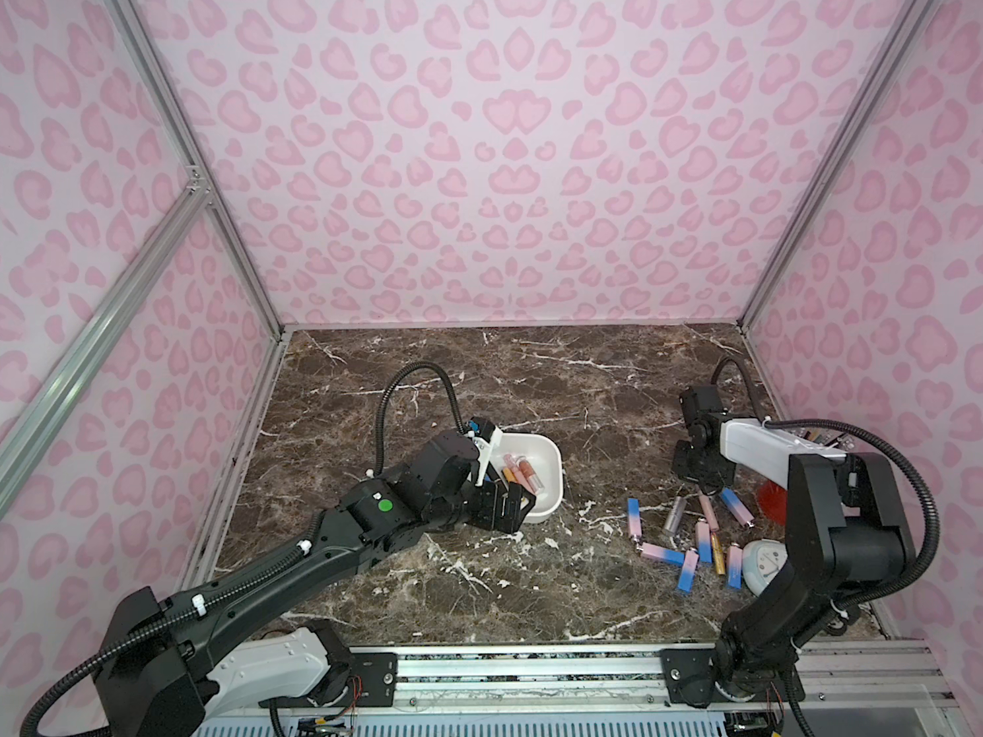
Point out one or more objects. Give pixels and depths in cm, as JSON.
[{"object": "aluminium base rail", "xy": [824, 677], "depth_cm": 76.0}, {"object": "aluminium corner frame post", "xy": [176, 113], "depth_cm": 85.0}, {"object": "diagonal aluminium frame bar", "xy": [100, 328], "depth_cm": 68.8}]
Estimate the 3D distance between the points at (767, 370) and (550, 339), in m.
0.53
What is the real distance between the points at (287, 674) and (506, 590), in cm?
37.6
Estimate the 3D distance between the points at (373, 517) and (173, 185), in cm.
75.6
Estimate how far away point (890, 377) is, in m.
0.85
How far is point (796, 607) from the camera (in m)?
0.55
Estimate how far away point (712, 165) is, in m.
0.97
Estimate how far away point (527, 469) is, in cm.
97.2
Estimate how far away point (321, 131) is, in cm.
91.6
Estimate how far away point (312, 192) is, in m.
1.01
